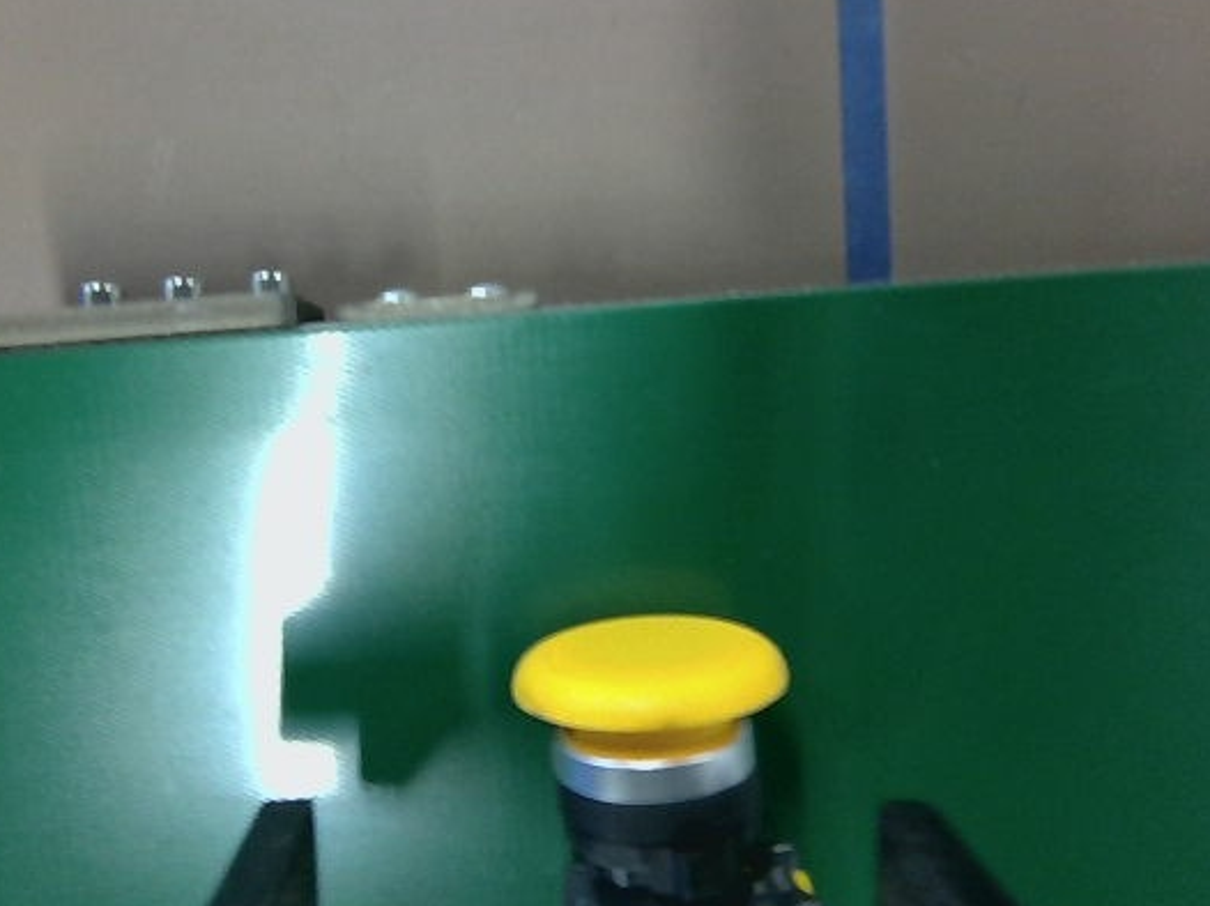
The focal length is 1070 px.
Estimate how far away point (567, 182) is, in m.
0.24
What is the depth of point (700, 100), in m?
0.24
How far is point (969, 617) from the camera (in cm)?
17.4
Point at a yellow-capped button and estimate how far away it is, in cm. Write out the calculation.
Location: (661, 672)
Edges: (514, 675), (787, 681)
Span in pixels = √((787 - 514)² + (681 - 675)²) = 273 px
Actual span ≈ 4.2 cm
Distance from the camera = focal length · actual span / span in pixels = 1070 · 4.2 / 273 = 16.5 cm
